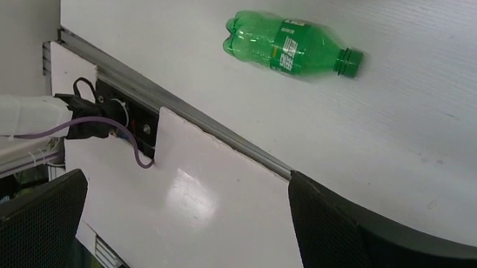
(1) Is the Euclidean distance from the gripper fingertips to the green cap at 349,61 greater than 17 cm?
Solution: yes
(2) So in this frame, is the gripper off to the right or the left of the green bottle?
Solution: left
